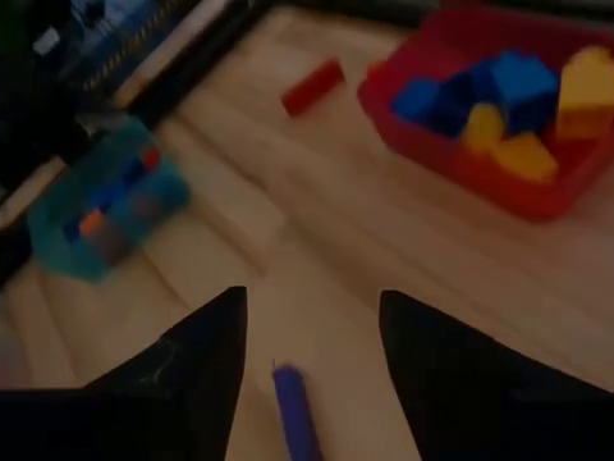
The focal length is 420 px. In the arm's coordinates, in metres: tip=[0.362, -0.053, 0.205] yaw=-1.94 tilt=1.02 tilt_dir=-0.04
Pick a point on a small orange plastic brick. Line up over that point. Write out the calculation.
Small orange plastic brick: pixel (521, 154)
Where the gripper would land: (450, 422)
Offset right in the image ~ 0.089 m
Offset up in the image ~ 0.169 m
Image right, in the arm's axes = (cos(yaw), sin(yaw)) = (cos(-1.94), sin(-1.94)) = (-0.361, -0.933)
Image up, in the arm's axes = (-sin(yaw), cos(yaw)) = (0.933, -0.361)
Move = offset right * image right + offset up * image up = 0.089 * (-0.361, -0.933) + 0.169 * (0.933, -0.361) = (0.126, -0.144) m
New position = tip + move = (0.362, -0.053) + (0.126, -0.144) = (0.488, -0.197) m
Distance to move = sqrt(0.126**2 + (-0.144)**2) = 0.191 m
Lined up before moving (within 0.02 m)? 0.191 >= 0.02, so no
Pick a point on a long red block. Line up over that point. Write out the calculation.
Long red block: pixel (321, 81)
Where the gripper would land: (450, 422)
Offset right in the image ~ -0.061 m
Offset up in the image ~ 0.357 m
Image right, in the arm's axes = (cos(yaw), sin(yaw)) = (cos(-1.94), sin(-1.94)) = (-0.361, -0.933)
Image up, in the arm's axes = (-sin(yaw), cos(yaw)) = (0.933, -0.361)
Move = offset right * image right + offset up * image up = -0.061 * (-0.361, -0.933) + 0.357 * (0.933, -0.361) = (0.355, -0.072) m
New position = tip + move = (0.362, -0.053) + (0.355, -0.072) = (0.717, -0.125) m
Distance to move = sqrt(0.355**2 + (-0.072)**2) = 0.362 m
Lined up before moving (within 0.02 m)? 0.362 >= 0.02, so no
